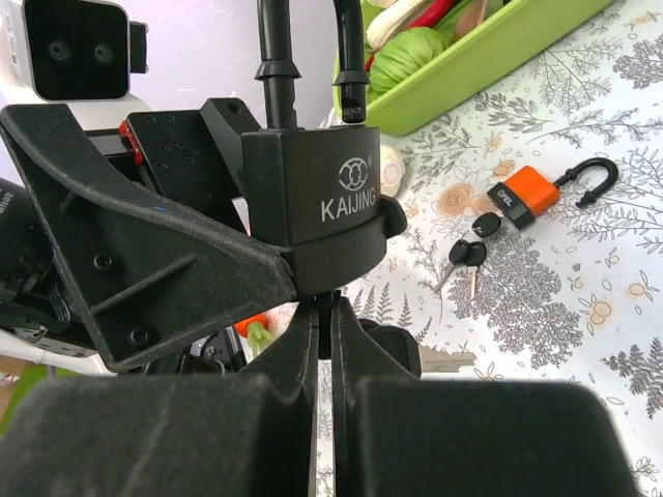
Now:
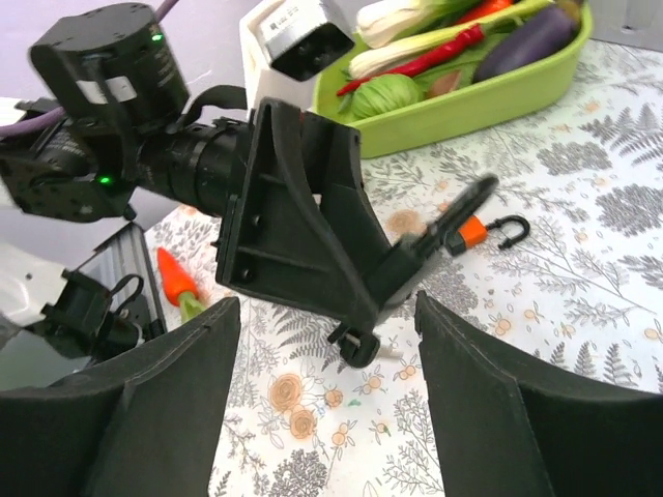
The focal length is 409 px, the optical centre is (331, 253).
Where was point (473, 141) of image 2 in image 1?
[525, 76]
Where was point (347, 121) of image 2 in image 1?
[379, 98]
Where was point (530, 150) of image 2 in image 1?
[603, 64]
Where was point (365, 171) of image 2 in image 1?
[406, 149]
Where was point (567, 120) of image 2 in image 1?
[649, 6]
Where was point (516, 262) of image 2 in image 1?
[606, 221]
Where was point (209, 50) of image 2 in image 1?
[226, 71]
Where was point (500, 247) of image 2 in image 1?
[580, 205]
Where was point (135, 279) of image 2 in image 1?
hidden
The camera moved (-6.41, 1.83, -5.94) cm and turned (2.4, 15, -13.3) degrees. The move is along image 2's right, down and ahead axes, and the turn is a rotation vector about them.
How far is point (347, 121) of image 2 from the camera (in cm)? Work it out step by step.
Match in image 1: (379, 98)
Lens distortion: small
Corrected for the turn = (379, 98) rotated by (-2.4, -15, 13.3) degrees = (304, 121)
Disparity in x = 304 - 347 = -43 px
Pixels from centre = 304 - 331 = -27 px
Depth = (focal length * move right - pixels from centre * move ahead) / disparity = (409 * (-6.41) - (-27) * (-5.94)) / (-43) = (-2621.69 - 160.38) / (-43) = -2782.07 / (-43) = 64.7 cm
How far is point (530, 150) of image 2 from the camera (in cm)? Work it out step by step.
Match in image 1: (603, 64)
Lens distortion: small
Corrected for the turn = (603, 64) rotated by (-2.4, -15, 13.3) degrees = (495, 153)
Disparity in x = 495 - 530 = -35 px
Pixels from centre = 495 - 331 = 164 px
Depth = (focal length * move right - pixels from centre * move ahead) / disparity = (409 * (-6.41) - 164 * (-5.94)) / (-35) = (-2621.69 - (-974.16)) / (-35) = -1647.53 / (-35) = 47.1 cm
